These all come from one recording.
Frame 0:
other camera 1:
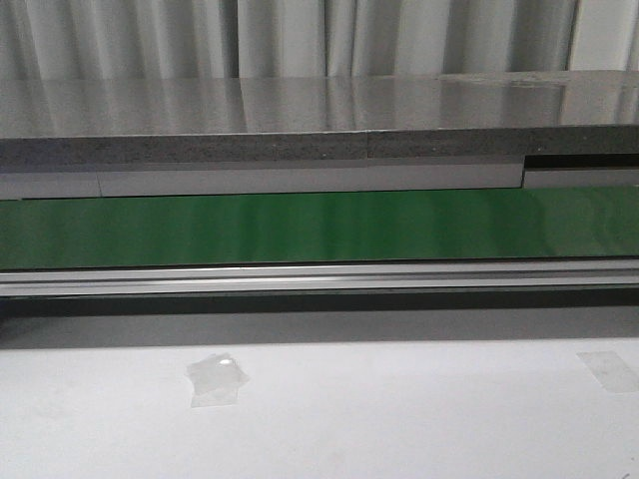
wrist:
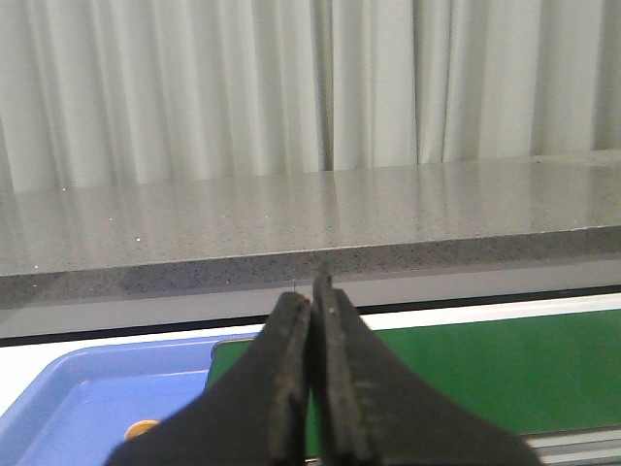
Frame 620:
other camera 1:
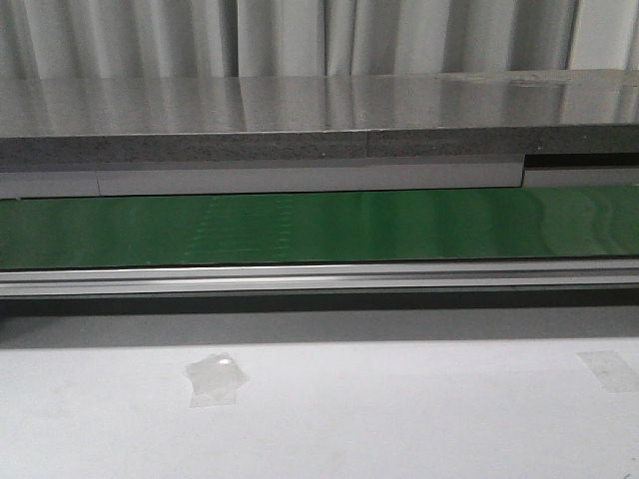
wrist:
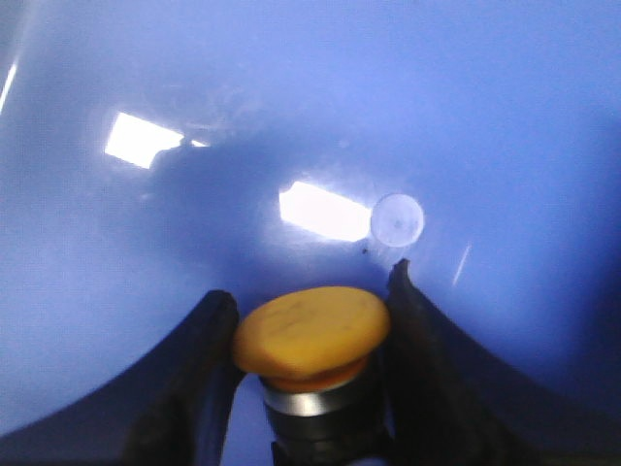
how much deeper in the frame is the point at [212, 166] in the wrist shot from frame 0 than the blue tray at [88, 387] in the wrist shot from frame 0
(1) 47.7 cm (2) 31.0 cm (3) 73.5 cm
(3)
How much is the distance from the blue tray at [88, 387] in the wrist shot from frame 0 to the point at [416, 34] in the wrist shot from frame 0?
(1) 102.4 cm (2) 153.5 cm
(1)
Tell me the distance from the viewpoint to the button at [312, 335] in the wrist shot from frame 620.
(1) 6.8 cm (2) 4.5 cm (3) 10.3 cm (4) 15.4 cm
(3)
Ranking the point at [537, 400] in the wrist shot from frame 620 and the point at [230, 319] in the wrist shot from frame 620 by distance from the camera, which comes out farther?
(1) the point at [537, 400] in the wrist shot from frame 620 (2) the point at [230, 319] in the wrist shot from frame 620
(2)
